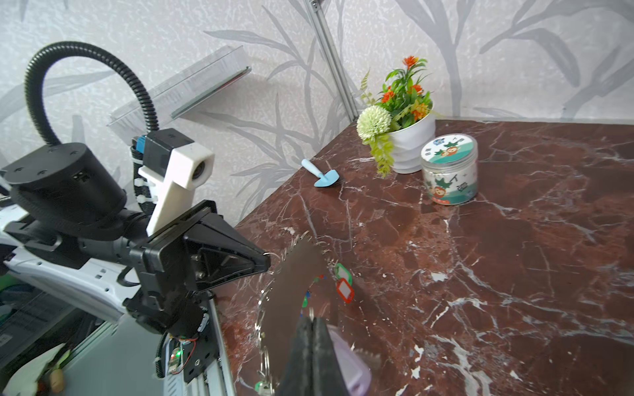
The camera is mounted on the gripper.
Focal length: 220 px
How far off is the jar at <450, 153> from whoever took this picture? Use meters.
About 0.362 meters from the camera.
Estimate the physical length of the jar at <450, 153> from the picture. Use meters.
around 0.115 meters
